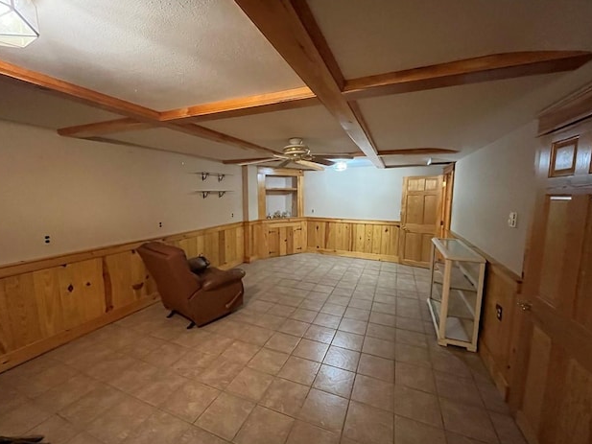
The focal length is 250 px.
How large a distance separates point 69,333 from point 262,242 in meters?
3.67

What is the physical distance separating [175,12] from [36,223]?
2667 millimetres

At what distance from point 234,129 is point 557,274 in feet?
8.40

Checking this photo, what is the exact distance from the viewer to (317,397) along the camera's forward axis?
1.91m

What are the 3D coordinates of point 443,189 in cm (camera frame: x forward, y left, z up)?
(483, -284, 63)

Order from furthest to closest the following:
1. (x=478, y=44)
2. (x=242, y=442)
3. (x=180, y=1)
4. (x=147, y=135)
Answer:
(x=147, y=135), (x=242, y=442), (x=478, y=44), (x=180, y=1)

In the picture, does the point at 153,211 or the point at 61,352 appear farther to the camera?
the point at 153,211

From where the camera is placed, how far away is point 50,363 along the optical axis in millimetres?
2242

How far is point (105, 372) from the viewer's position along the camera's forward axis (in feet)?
7.02

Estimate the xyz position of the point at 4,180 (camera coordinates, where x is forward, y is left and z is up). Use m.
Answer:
(2.15, 2.53, 0.36)

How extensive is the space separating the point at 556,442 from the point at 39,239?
4136 mm

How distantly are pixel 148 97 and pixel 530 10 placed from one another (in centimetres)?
189

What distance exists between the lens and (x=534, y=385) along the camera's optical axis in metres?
1.57

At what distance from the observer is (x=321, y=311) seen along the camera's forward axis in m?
3.29

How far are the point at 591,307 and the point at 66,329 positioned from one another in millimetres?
4052

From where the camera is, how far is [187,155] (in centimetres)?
402

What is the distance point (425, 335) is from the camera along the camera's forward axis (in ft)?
9.04

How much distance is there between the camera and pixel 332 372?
218 centimetres

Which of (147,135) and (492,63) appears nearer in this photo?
(492,63)

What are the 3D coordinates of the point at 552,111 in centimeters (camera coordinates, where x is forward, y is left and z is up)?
(154, -157, 68)

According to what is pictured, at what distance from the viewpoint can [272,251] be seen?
5.99 m

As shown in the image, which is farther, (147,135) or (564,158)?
(147,135)

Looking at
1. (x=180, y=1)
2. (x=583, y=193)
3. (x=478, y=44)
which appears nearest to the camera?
(x=180, y=1)
